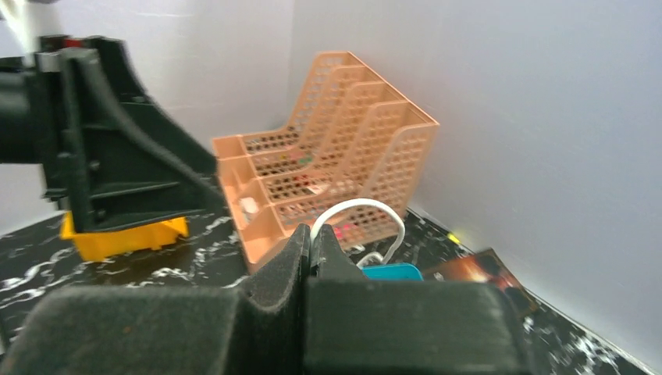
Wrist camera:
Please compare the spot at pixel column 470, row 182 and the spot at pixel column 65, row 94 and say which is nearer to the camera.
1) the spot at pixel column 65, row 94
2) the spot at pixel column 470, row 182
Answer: 1
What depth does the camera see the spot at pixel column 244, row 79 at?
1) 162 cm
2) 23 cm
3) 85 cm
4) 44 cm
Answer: 3
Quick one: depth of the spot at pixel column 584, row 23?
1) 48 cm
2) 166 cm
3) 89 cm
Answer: 1
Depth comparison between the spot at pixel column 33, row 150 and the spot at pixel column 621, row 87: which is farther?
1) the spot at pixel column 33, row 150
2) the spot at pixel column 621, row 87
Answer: 2
